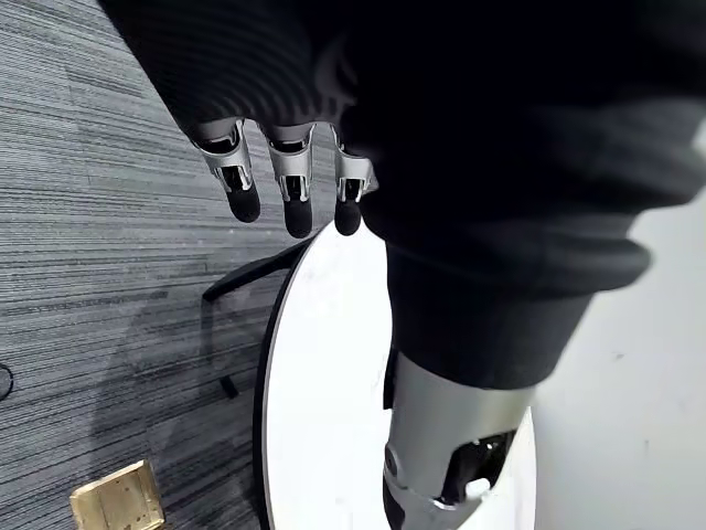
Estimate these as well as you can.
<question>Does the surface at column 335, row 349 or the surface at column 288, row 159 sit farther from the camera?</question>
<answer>The surface at column 335, row 349</answer>
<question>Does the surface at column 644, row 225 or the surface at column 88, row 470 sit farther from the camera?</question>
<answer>The surface at column 644, row 225</answer>
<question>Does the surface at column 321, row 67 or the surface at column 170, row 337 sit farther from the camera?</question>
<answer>The surface at column 170, row 337</answer>
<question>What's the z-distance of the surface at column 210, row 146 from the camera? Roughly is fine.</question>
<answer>0.13 m</answer>
